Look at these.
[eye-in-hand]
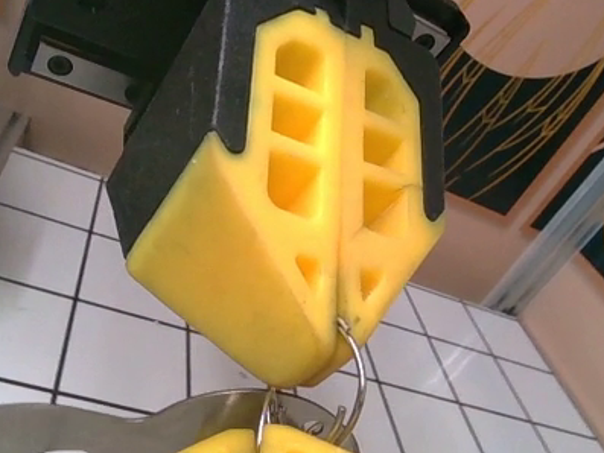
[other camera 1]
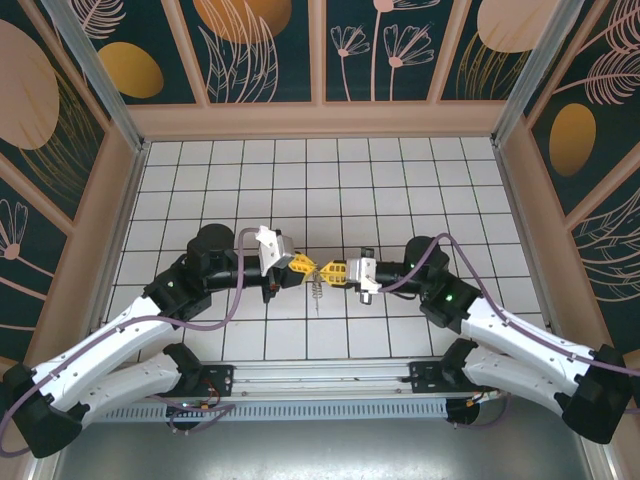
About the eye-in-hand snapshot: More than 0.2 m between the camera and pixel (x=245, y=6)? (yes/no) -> no
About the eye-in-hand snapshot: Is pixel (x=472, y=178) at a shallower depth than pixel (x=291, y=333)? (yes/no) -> no
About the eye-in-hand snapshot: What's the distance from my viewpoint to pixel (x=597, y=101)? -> 0.793 m
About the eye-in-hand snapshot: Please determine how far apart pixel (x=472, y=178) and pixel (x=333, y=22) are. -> 0.745 m
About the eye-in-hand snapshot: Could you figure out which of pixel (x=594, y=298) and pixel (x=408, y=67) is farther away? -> pixel (x=594, y=298)
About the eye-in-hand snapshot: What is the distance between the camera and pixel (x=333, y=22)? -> 0.115 m
